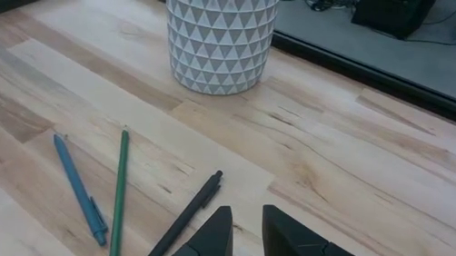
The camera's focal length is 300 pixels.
What is the vertical displacement of the white patterned pot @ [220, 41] from the gripper axis in the gripper's own frame? Tell me briefly.
=> 6.8 cm up relative to the gripper axis.
Give the end-effector-frame move to the black pen @ [182, 226], all three parts. Answer in a sentence.
=> It's 4.3 cm to the left, 8.6 cm down and 12.6 cm forward.
Estimate the camera's range to the white patterned pot. Tell me briefly.
=> Maybe 32.2 cm.
Left or right: where is the green pencil relative to the jaws? Tell me briefly.
=> The answer is left.
Tell me whether the blue pen @ [80, 190] is left or right of the end effector. Tell me briefly.
=> left
